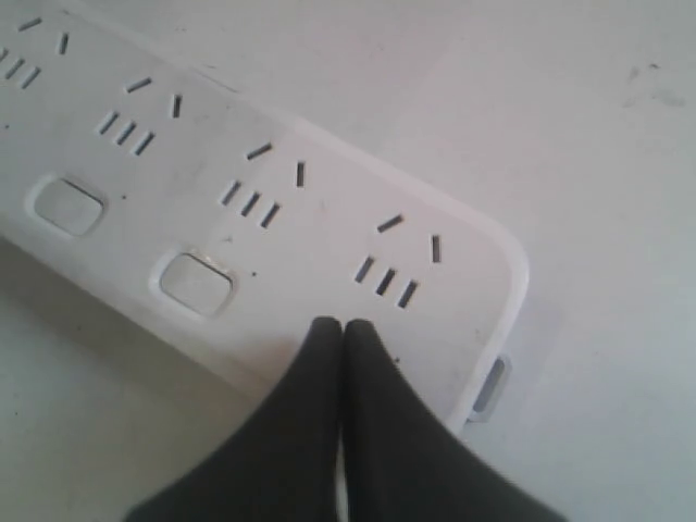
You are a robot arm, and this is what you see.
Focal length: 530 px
**Going from the power strip at [211, 214] to the switch at [189, 282], what are the camera-frame left/right, up/down and forward/back distances? Answer in mm.**
left by 4 millimetres; down by 16 millimetres; back by 5 millimetres

**Is the measured width of the switch at [189, 282] above 22 millimetres?
[1] No
[2] Yes**
[1]

